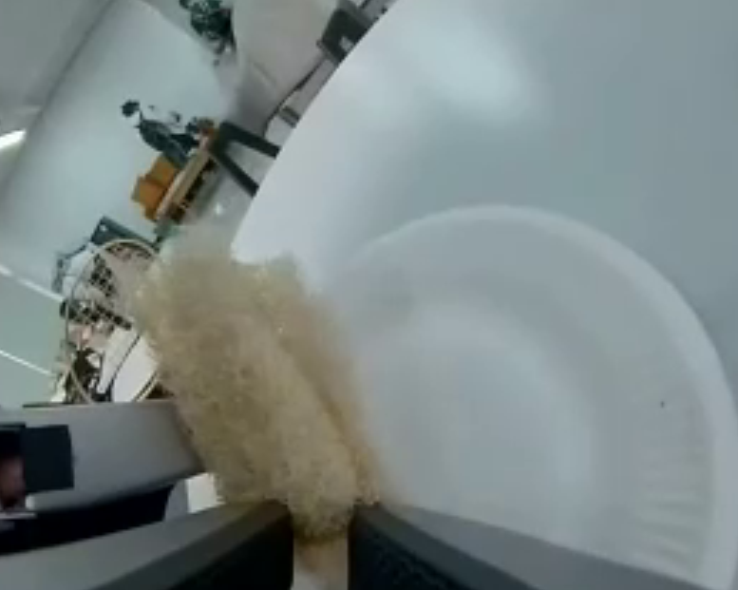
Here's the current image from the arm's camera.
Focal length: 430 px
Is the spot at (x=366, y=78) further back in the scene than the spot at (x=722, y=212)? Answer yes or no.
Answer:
Yes
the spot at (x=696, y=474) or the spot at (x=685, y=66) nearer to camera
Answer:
The spot at (x=696, y=474)
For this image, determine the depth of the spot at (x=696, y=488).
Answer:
Approx. 2.9 inches
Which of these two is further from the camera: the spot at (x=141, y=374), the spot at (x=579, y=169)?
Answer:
The spot at (x=141, y=374)
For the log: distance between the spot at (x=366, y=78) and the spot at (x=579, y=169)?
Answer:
Approx. 9.8 inches
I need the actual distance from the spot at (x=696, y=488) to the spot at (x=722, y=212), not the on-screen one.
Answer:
Approx. 2.5 inches
